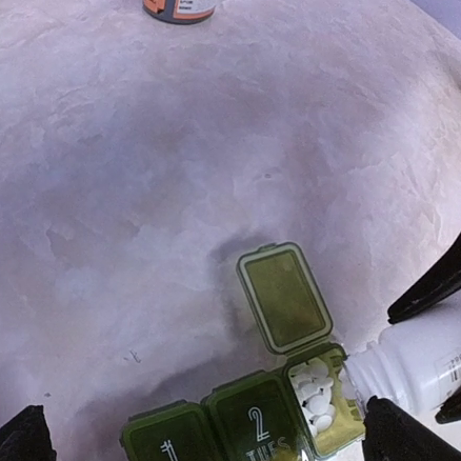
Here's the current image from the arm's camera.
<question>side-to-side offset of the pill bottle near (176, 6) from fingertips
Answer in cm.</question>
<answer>1.8 cm left</answer>
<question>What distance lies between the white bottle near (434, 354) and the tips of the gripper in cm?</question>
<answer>7.0 cm</answer>
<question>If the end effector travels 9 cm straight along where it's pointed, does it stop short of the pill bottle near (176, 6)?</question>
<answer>yes</answer>
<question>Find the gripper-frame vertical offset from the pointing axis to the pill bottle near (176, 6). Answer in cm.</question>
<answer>13.5 cm up</answer>
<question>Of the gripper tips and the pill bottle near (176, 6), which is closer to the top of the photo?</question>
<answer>the pill bottle near (176, 6)</answer>
